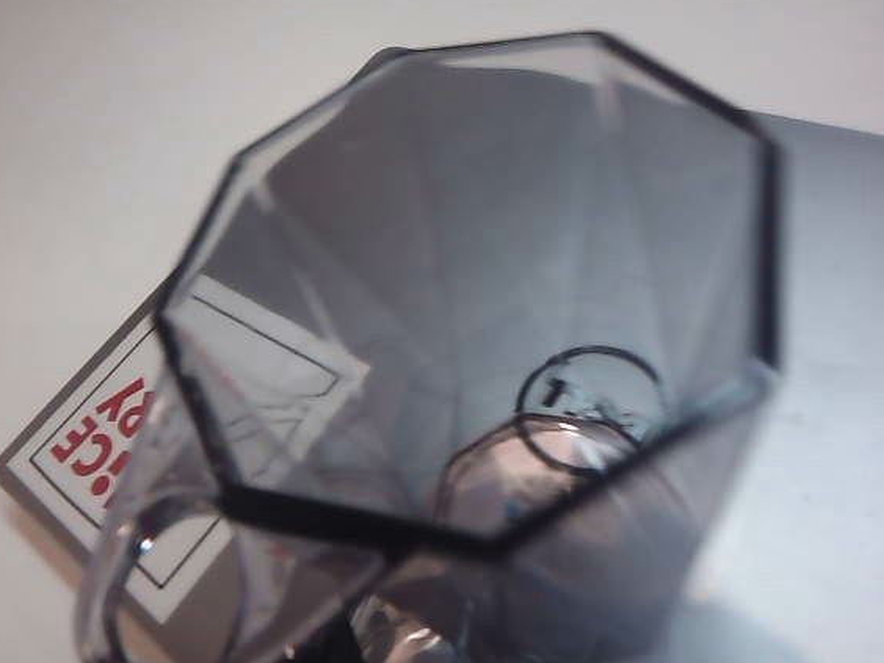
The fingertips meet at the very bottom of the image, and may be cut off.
- left/right shift for the flat silver-grey laptop near x=837, y=273: 0.121 m to the right.
- the flat silver-grey laptop near x=837, y=273 offset from the fingertips along pointing direction: 0.109 m.
- gripper-frame vertical shift to the flat silver-grey laptop near x=837, y=273: 0.006 m up.
